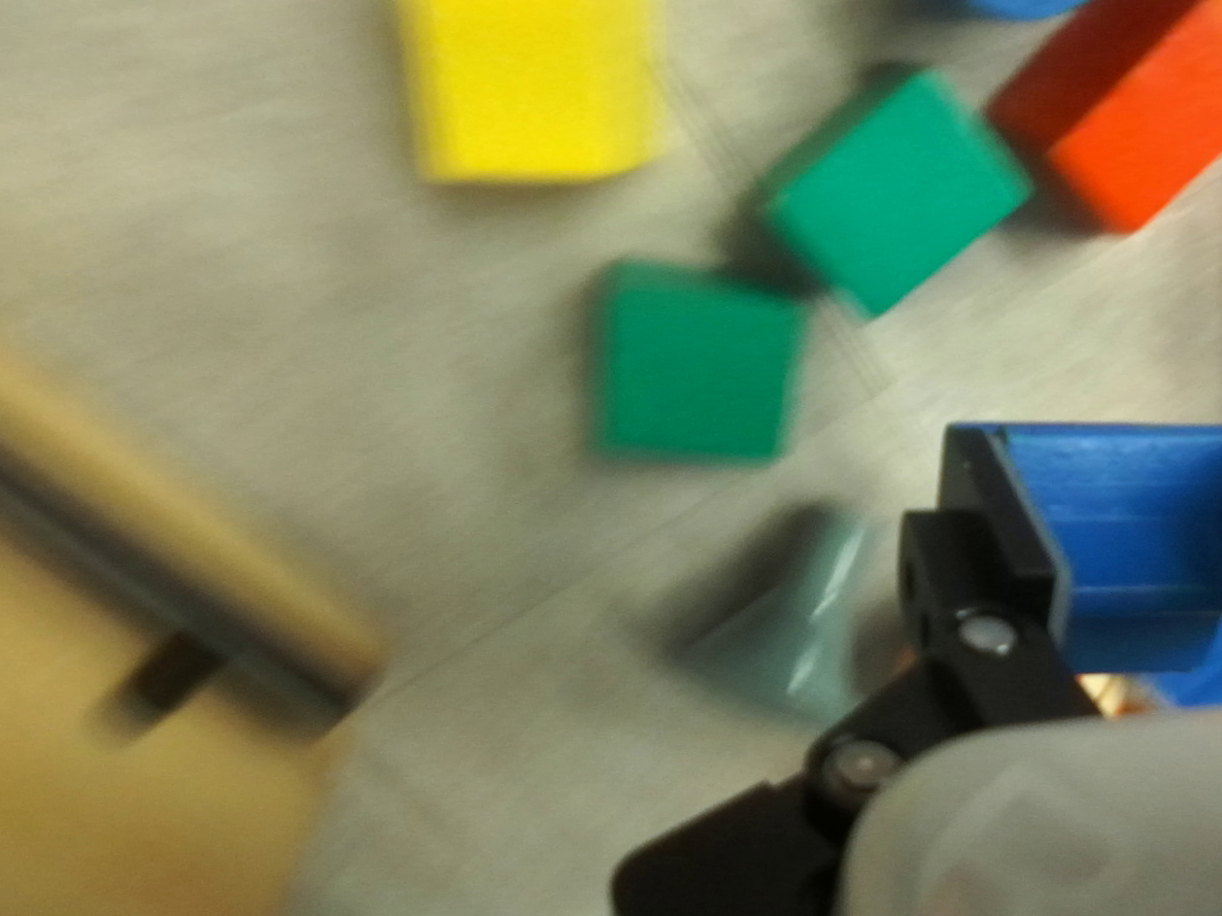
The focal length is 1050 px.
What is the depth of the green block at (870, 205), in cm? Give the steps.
Physical span ~ 4.1 cm
Edge pixels: (803, 259), (980, 118)
Span in pixels = sqrt((980 - 803)**2 + (259 - 118)**2) = 226 px
Distance = focal length * physical span / span in pixels = 1050 * 4.1 / 226 = 19.0 cm
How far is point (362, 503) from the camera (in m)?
0.251
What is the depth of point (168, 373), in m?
0.234
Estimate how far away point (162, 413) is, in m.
0.238
